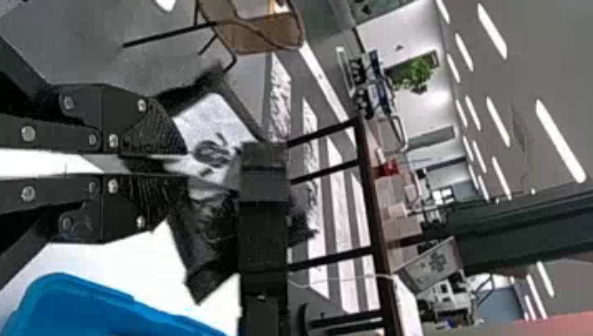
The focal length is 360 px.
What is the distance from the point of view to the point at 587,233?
4.996 ft

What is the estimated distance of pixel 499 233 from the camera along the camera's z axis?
1670 mm

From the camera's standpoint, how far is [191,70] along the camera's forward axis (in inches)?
88.84

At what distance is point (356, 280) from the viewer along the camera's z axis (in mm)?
4104

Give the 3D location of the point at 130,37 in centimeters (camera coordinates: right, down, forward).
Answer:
(-84.9, -66.9, 182.3)

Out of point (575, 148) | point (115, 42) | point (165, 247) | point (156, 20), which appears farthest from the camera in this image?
point (575, 148)

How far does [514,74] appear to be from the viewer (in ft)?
17.68

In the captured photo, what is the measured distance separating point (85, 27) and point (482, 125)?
8.51m

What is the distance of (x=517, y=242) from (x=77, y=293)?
1.77 m

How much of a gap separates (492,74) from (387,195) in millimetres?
6206

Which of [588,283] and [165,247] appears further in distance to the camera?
[588,283]

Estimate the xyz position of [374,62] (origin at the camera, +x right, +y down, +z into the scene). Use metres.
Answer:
(1.898, -2.569, 8.690)

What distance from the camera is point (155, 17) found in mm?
2055

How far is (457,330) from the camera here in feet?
7.18

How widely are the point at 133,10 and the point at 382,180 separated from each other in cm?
157.2

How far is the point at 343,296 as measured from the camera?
356.4 cm

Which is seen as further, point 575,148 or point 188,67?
point 575,148

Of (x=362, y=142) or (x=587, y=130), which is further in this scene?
(x=587, y=130)

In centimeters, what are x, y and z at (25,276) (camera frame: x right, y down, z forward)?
(-30.4, 12.3, 40.3)

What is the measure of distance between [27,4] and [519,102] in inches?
244.50

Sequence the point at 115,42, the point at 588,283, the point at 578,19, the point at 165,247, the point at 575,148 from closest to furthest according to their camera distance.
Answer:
the point at 165,247 < the point at 115,42 < the point at 578,19 < the point at 575,148 < the point at 588,283

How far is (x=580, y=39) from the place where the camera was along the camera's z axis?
10.733 feet

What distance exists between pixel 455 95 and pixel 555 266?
4738 mm
